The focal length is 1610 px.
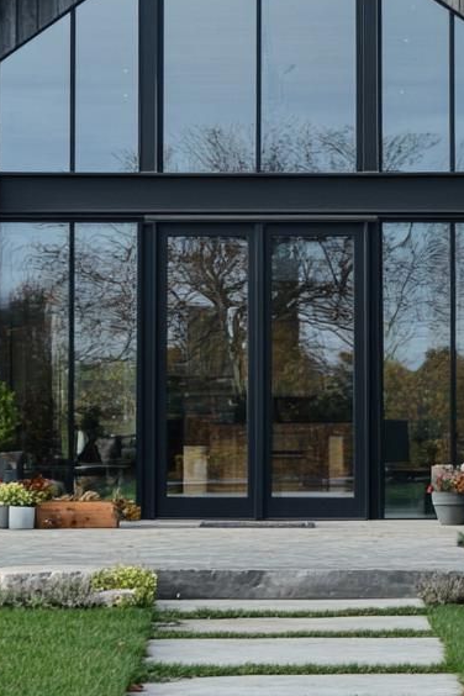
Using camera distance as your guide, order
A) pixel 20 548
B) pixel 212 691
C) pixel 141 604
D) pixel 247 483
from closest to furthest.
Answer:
1. pixel 212 691
2. pixel 141 604
3. pixel 20 548
4. pixel 247 483

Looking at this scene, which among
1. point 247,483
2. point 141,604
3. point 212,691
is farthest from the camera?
point 247,483

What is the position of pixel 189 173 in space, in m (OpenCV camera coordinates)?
(-0.38, -1.54, 14.17)

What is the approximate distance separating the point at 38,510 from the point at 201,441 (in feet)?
5.25

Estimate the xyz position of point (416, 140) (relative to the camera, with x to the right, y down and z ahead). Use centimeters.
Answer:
(164, -184, 1424)

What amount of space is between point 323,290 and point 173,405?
166cm

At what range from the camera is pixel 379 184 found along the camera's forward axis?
1410cm

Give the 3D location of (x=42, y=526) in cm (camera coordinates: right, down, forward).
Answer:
(-156, 147, 1327)

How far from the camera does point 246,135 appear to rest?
14.3m

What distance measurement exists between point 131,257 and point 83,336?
81cm

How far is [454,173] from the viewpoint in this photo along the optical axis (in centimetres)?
1413

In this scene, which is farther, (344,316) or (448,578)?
(344,316)

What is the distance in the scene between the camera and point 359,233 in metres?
14.1

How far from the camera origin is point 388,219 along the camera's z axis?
14.1 meters

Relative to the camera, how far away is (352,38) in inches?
564

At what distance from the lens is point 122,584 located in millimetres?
9236

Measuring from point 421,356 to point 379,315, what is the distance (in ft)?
1.67

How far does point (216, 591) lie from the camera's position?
955 cm

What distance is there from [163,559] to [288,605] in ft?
3.37

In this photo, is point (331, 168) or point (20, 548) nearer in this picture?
point (20, 548)

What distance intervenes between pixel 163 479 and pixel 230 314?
1551 millimetres

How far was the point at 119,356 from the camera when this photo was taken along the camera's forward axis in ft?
46.0

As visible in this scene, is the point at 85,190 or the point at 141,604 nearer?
the point at 141,604
